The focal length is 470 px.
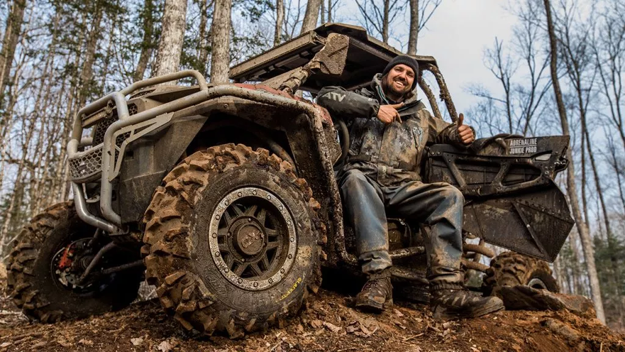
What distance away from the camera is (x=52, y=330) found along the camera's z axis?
3100 mm

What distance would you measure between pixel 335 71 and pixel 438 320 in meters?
2.14

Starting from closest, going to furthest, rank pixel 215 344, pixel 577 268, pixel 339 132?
pixel 215 344 < pixel 339 132 < pixel 577 268

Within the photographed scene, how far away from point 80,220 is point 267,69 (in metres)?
2.05

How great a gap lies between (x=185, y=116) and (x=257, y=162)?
485 mm

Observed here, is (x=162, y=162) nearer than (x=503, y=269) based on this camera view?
Yes

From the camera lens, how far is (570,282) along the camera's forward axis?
37031mm

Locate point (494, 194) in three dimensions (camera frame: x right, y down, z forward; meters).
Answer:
(1.69, 0.17, 4.35)

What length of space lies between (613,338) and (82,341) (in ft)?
10.8

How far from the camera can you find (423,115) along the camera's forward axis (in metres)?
4.29

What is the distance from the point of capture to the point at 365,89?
4.14 m

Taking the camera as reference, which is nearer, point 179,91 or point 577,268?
point 179,91

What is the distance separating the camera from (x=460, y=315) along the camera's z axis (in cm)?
322

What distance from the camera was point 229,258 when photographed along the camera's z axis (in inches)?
101

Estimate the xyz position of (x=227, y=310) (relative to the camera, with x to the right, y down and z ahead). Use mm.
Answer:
(-430, 682, 2383)

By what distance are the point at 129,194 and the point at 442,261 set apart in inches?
85.3

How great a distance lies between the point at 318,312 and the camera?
2973 mm

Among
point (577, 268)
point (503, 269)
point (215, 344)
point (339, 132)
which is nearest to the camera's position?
point (215, 344)

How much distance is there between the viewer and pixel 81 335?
108 inches

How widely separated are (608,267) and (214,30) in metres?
29.2

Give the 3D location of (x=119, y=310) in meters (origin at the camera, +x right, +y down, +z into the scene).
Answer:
(-1.54, 1.07, 3.74)

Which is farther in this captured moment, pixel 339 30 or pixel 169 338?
pixel 339 30

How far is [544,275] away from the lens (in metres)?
5.26
